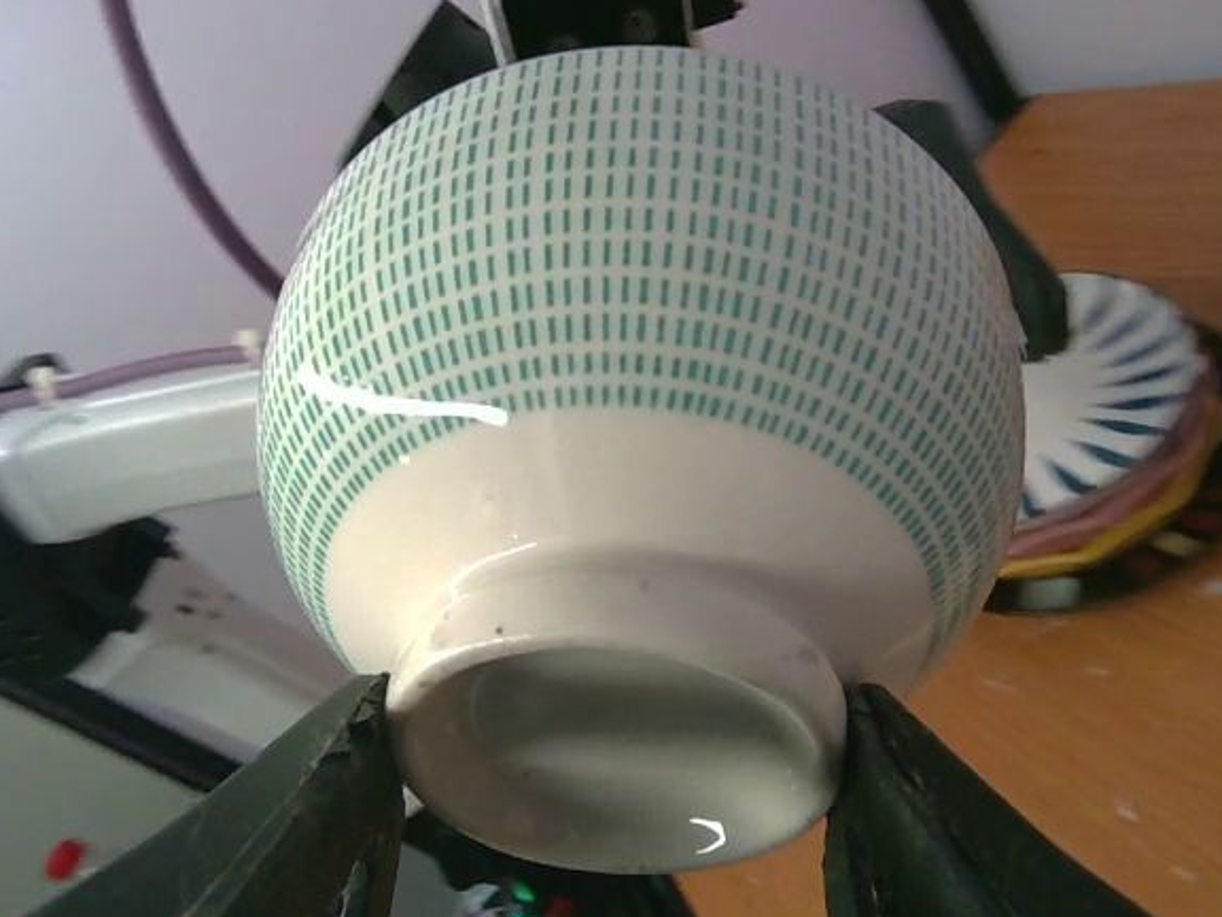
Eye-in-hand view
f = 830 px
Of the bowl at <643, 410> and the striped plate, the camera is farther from the striped plate.
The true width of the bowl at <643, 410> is 9.3 centimetres.
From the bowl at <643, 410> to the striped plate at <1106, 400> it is 45.6 centimetres.
